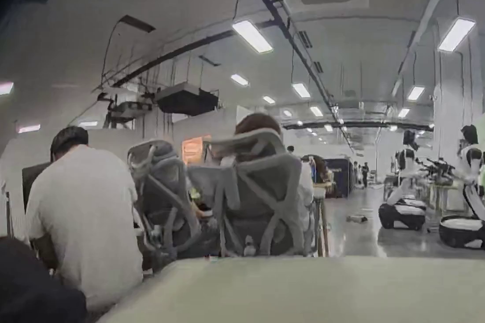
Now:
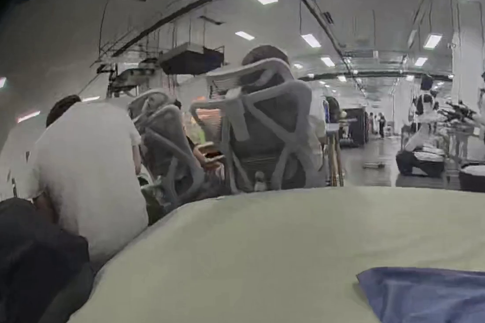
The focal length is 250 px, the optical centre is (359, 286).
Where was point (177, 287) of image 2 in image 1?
out of view
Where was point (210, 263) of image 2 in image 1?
out of view
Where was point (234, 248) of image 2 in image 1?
out of view
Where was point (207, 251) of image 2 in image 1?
out of view
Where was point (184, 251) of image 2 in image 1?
out of view
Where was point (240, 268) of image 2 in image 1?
out of view
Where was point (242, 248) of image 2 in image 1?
out of view
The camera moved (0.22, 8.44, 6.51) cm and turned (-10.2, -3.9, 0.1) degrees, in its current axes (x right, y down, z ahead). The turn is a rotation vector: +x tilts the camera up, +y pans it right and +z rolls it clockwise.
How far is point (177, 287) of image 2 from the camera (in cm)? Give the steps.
Same point in image 1: out of view, so can't triangulate
Depth by eye ≈ 42.0 cm
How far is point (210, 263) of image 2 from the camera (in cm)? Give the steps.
Same point in image 1: out of view, so can't triangulate
Depth by eye ≈ 48.4 cm
